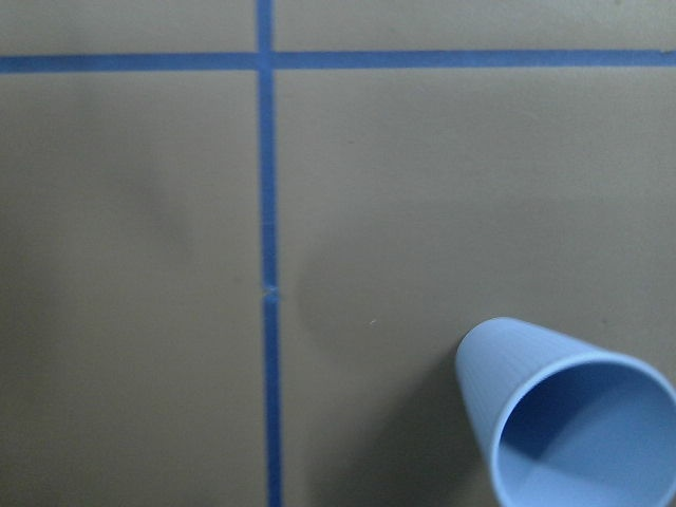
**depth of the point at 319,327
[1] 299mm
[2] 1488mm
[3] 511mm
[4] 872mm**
1

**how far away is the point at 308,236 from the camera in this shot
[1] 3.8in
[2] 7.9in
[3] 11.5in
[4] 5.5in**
3

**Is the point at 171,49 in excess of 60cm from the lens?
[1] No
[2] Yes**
1

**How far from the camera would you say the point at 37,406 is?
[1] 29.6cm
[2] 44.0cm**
1

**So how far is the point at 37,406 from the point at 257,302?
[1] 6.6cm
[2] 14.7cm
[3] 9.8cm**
2

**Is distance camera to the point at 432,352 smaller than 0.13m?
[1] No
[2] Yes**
1

